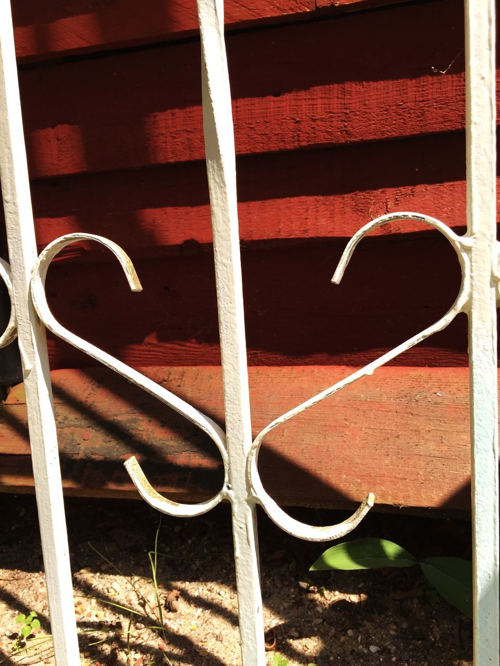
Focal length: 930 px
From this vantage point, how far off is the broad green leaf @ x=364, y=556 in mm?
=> 683 mm
